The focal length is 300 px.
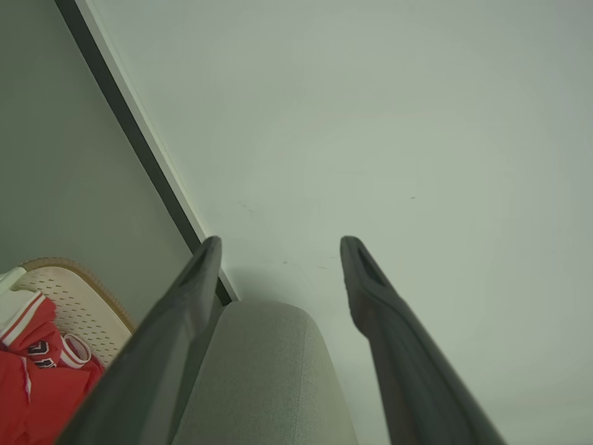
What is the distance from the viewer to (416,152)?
623mm

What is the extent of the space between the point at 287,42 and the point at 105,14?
0.337 m

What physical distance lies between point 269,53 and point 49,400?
0.635 metres

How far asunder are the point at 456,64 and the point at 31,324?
0.758 m

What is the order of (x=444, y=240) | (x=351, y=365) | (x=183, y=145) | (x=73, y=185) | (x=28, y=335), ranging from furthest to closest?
(x=351, y=365) → (x=444, y=240) → (x=183, y=145) → (x=73, y=185) → (x=28, y=335)

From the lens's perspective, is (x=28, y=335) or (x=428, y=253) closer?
(x=28, y=335)

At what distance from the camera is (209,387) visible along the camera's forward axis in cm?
58.4

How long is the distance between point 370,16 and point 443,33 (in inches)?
4.94

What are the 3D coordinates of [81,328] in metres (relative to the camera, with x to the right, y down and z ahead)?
(-0.316, 0.156, 0.406)

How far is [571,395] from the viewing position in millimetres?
1045

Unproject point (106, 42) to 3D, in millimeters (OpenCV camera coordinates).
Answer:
(-354, -337, 535)

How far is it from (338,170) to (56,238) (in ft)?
1.784

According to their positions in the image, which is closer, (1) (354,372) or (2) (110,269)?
(2) (110,269)

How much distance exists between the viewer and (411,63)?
539 mm

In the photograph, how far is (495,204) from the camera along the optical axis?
670mm

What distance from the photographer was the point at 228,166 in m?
0.663

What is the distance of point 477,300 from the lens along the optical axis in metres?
0.823

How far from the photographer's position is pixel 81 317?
0.394 m

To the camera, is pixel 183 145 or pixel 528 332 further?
pixel 528 332

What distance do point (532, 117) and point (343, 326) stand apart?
0.693 metres

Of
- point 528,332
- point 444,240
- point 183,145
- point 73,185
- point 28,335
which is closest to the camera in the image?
point 28,335

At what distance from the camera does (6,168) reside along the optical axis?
403 millimetres

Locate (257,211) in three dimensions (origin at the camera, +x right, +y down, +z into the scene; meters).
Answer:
(-0.092, -0.028, 0.720)
